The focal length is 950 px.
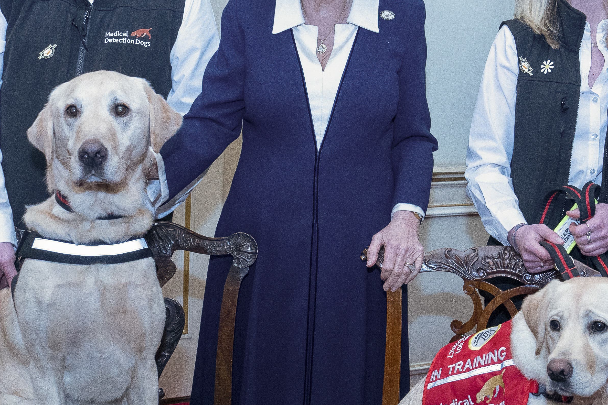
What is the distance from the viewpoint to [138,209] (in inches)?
63.3

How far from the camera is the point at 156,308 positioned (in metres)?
1.61

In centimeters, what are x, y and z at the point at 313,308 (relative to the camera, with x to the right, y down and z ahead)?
(2, 21, 191)

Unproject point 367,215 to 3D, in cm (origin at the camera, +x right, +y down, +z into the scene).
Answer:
(13, 3, 191)

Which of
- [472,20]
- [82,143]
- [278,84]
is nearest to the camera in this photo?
[82,143]

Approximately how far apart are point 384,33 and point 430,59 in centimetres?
133

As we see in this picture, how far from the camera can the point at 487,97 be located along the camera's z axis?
206 centimetres

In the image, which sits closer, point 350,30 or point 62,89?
point 62,89

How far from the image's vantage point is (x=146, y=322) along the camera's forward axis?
1594mm

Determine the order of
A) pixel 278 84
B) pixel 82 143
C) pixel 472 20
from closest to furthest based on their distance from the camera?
pixel 82 143
pixel 278 84
pixel 472 20

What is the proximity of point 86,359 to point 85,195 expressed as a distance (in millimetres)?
278

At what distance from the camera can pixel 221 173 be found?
3412 mm

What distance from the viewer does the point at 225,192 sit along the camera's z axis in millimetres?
3445

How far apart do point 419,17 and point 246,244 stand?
0.61 meters

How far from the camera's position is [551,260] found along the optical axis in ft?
5.95

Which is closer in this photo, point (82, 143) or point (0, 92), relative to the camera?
point (82, 143)

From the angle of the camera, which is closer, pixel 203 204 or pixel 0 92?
pixel 0 92

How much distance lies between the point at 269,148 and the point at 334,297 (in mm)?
326

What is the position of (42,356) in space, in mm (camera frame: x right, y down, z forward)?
(-436, 257, 1554)

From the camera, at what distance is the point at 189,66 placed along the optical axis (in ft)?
6.60

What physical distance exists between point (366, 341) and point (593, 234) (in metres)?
0.50

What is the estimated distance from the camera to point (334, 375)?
1.92m

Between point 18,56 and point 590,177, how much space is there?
1.21m
